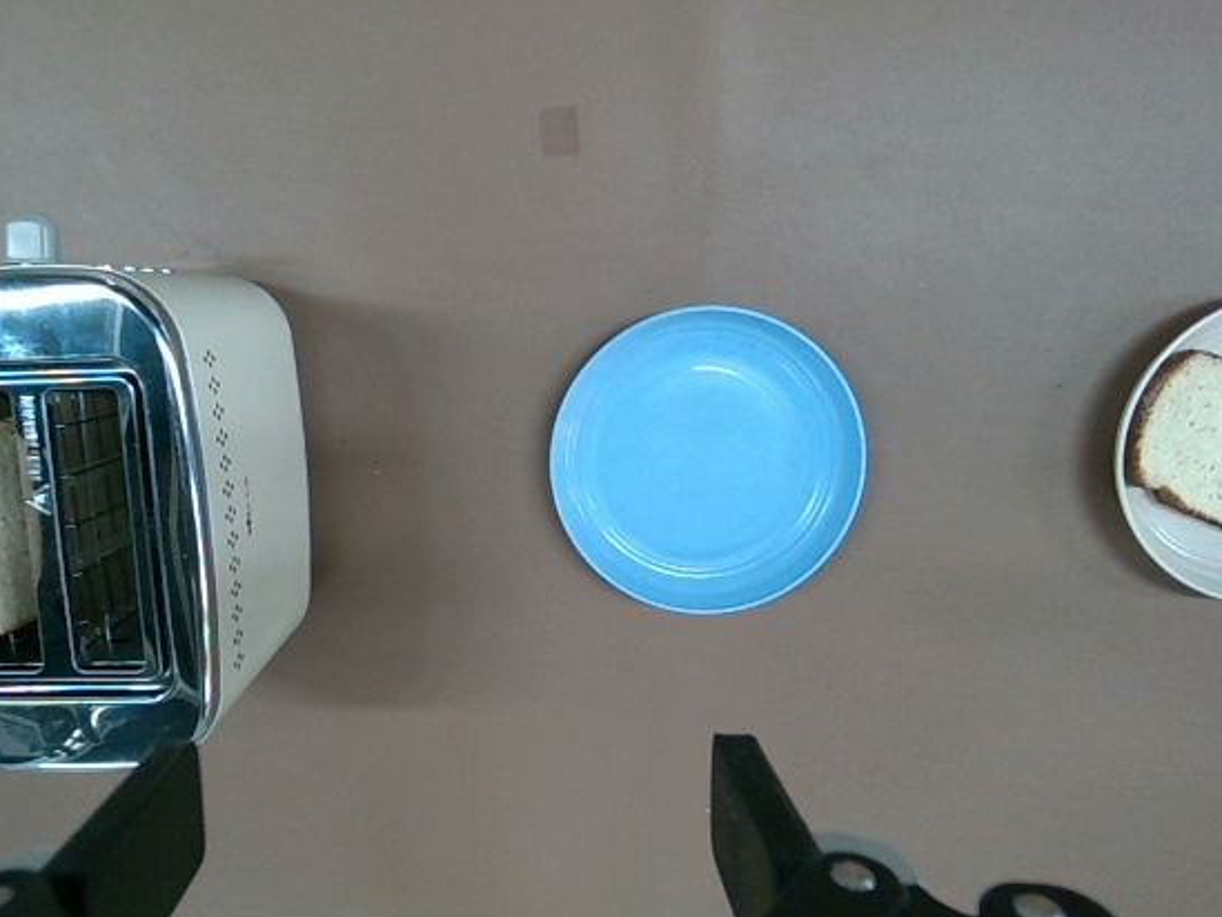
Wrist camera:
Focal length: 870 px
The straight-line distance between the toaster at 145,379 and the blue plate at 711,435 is 33.8 cm.
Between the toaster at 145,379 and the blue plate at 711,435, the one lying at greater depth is the blue plate.
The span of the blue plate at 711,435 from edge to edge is 19.8 cm.
